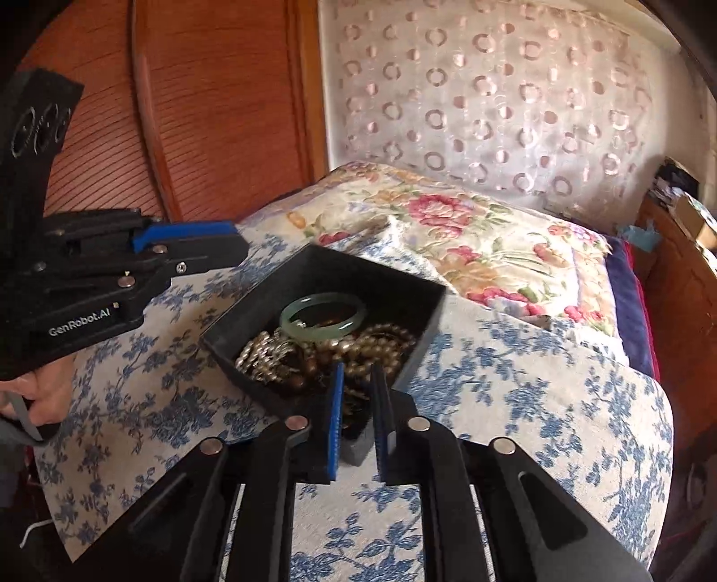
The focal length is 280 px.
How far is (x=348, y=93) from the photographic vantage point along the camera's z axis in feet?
5.535

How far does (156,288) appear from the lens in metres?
0.085

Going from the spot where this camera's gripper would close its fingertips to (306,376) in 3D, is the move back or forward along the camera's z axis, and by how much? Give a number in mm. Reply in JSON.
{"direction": "forward", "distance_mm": 55}

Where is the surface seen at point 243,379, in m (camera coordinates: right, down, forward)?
(-0.071, 0.049, 0.158)

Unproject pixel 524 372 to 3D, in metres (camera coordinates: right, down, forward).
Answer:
(0.138, 0.059, 0.194)

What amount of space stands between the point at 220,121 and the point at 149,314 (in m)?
0.843

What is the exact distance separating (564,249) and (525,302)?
0.455 metres

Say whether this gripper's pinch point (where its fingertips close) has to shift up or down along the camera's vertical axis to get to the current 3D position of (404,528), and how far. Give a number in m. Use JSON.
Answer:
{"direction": "down", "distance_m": 0.101}

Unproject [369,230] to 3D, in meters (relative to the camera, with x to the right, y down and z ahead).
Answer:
(0.038, -0.232, 0.874)

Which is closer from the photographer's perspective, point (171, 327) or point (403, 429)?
point (403, 429)

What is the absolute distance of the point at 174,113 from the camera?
1.867 feet

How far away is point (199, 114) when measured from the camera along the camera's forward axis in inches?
25.73

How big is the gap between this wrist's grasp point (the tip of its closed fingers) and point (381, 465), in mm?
61

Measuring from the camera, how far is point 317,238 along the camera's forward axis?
872 millimetres

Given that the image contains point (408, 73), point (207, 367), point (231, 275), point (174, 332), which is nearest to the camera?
point (207, 367)

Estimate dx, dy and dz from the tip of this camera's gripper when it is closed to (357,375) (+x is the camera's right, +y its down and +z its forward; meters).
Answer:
(-0.001, 0.013, 0.052)

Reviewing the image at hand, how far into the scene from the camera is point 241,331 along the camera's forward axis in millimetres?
202

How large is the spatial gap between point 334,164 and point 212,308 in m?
2.264

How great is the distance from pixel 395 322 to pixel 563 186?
6.383 feet

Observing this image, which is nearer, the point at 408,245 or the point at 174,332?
the point at 174,332

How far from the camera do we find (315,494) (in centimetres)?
14.3

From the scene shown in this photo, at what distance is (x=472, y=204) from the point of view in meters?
1.050

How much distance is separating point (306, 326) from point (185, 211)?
82.7 cm

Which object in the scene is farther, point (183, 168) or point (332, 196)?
point (332, 196)

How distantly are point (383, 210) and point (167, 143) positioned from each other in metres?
0.828

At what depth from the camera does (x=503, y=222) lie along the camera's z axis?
94.9 cm

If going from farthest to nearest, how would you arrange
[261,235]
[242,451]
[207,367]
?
1. [261,235]
2. [207,367]
3. [242,451]
